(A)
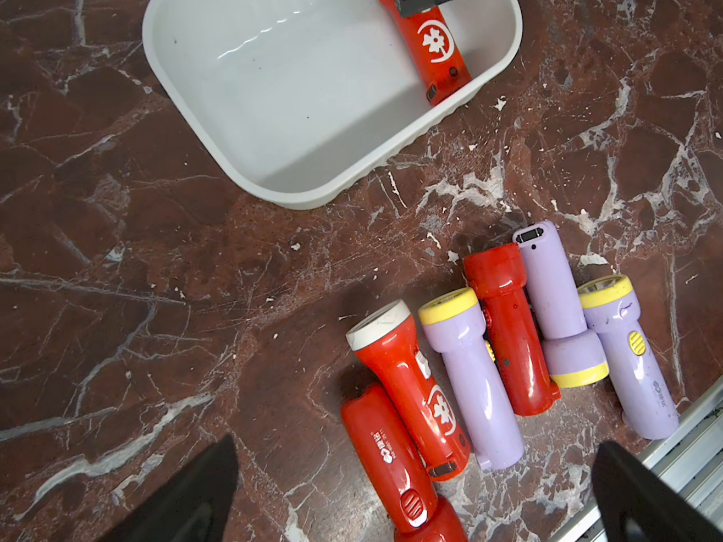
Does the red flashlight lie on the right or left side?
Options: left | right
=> right
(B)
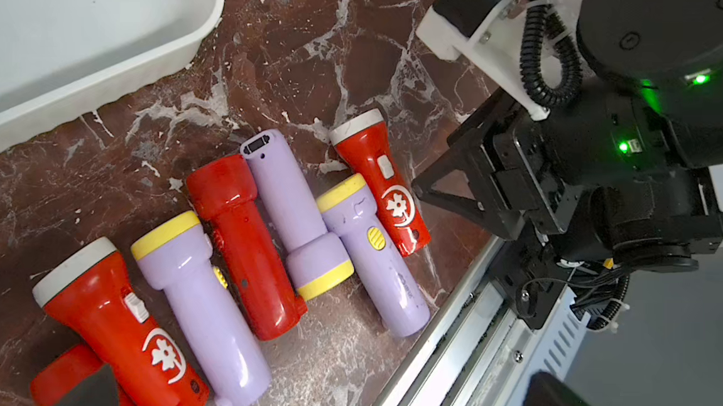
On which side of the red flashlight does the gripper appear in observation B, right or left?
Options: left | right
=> right
